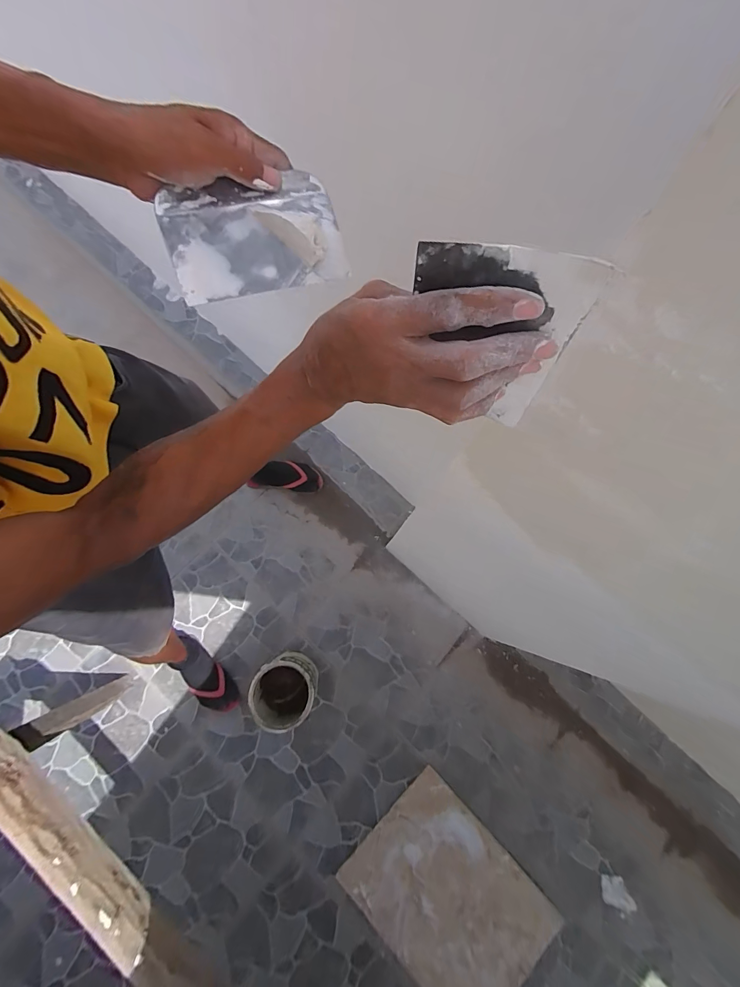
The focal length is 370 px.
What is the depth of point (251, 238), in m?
0.297
